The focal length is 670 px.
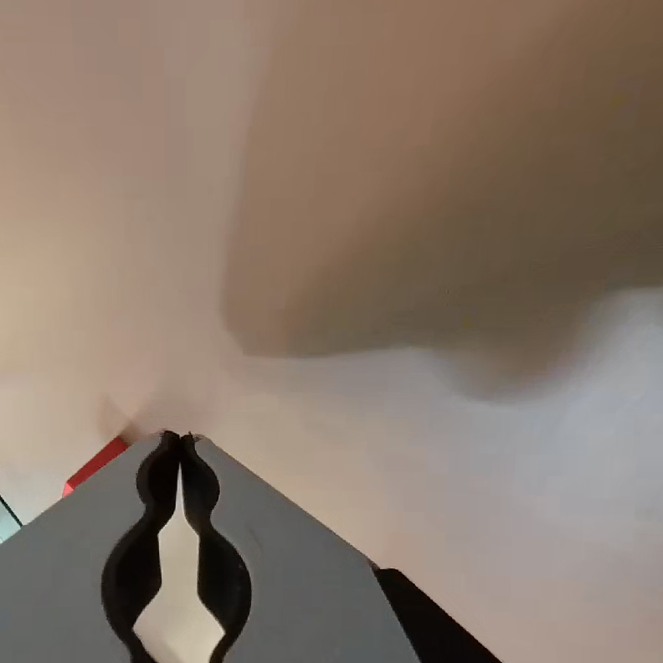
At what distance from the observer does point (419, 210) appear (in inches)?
4.24

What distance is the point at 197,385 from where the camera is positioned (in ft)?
0.563

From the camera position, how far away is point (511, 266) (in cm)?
10.4

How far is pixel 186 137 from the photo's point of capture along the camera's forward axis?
126 mm

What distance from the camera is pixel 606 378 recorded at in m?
0.105
